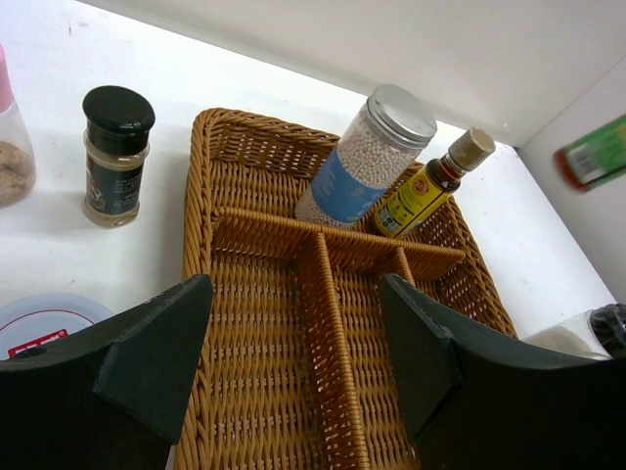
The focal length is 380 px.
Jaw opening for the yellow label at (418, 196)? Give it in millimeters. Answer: 39 mm
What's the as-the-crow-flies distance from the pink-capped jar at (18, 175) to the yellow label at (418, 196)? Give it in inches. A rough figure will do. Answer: 13 in
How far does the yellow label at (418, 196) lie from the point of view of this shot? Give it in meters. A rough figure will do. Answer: 0.36 m
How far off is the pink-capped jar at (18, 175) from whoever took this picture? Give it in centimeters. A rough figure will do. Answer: 27 cm
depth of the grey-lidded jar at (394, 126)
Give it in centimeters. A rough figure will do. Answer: 27 cm
